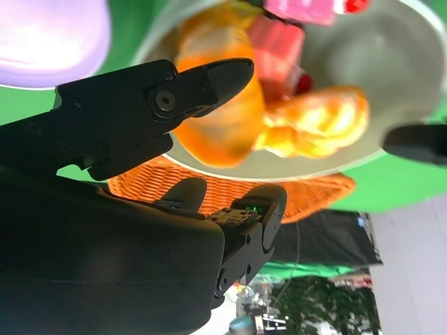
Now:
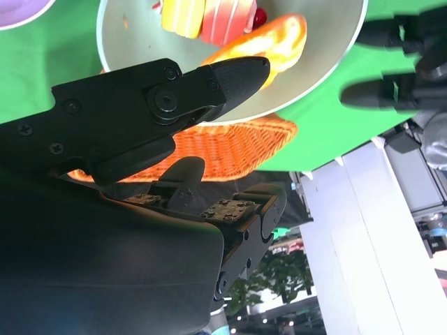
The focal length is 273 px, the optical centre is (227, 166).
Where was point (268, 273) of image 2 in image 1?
[328, 305]
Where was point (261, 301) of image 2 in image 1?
[318, 334]
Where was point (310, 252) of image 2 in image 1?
[379, 293]
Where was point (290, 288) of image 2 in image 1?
[353, 327]
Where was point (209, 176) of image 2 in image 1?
hidden
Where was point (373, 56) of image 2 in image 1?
out of view
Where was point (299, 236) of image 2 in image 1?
[367, 273]
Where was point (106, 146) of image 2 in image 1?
on the gripper
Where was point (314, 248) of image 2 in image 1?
[384, 289]
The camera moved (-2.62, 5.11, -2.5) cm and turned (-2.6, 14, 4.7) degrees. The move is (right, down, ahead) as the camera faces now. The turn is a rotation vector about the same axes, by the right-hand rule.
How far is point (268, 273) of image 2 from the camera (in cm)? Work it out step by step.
Match in image 1: (328, 305)
Lens distortion: small
Without the rotation = (328, 305) rotated by (2.6, -14, -4.7) degrees = (265, 277)
Parallax in y = 277 - 273 = 4 px, too small to triangulate
Estimated depth ≈ 396.3 cm
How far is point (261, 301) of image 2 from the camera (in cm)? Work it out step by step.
Match in image 1: (318, 334)
Lens distortion: small
Without the rotation = (318, 334) rotated by (2.6, -14, -4.7) degrees = (259, 304)
Parallax in y = 304 - 301 = 3 px, too small to triangulate
Estimated depth ≈ 397.4 cm
